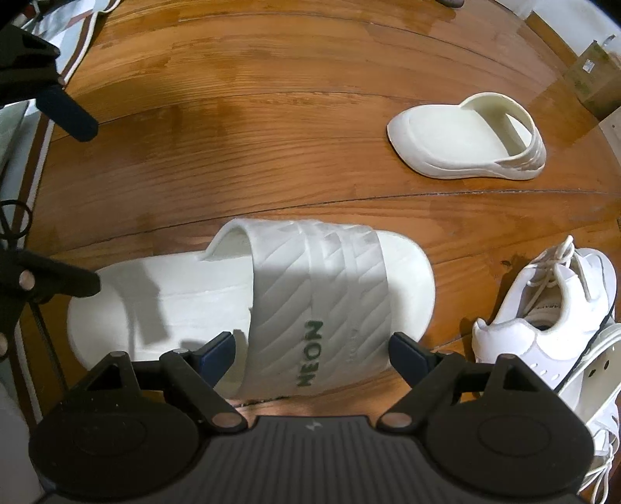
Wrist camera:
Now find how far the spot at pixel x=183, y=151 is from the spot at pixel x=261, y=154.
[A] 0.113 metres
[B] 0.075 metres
B
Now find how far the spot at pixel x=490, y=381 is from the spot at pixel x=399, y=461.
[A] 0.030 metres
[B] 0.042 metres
B
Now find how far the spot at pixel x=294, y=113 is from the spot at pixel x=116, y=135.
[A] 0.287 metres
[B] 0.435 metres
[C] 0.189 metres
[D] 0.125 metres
C
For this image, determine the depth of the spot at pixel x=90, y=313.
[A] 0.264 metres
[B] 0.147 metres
B
